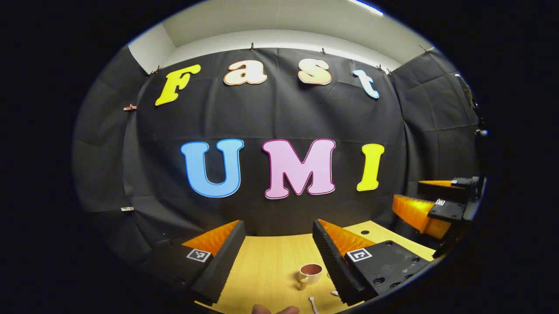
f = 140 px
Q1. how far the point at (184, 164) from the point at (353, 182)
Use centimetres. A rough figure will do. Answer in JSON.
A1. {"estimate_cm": 91}

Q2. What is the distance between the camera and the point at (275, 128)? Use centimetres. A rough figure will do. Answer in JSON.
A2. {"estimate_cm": 65}

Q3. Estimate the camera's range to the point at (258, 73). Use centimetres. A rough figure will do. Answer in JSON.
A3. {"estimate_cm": 61}

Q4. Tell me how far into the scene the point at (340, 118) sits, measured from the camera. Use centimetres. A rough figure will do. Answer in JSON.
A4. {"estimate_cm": 66}

